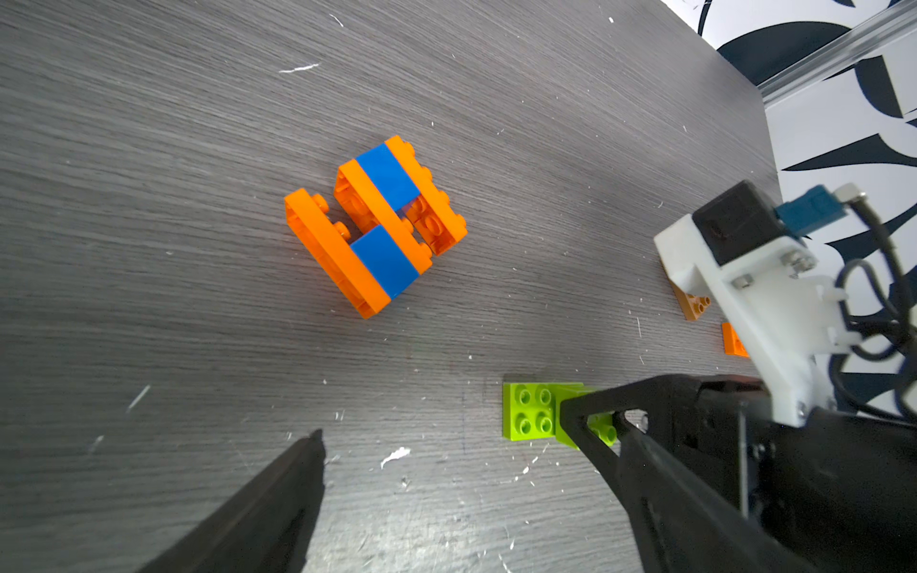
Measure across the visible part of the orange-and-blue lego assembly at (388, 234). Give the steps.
Real size ≈ 6.3 cm
Endpoints: (338, 171), (420, 274)
Apparent size = sqrt((420 - 338)^2 + (274 - 171)^2) = 132 px
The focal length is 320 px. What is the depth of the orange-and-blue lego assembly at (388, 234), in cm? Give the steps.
Distance from the camera = focal length * real size / apparent size = 320 * 6.3 / 132 = 15.3 cm
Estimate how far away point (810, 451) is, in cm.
10.5
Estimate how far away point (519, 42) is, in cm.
29.0
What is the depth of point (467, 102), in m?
0.245
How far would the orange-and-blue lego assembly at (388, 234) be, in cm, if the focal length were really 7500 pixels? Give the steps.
Distance from the camera = focal length * real size / apparent size = 7500 * 6.3 / 132 = 358.0 cm
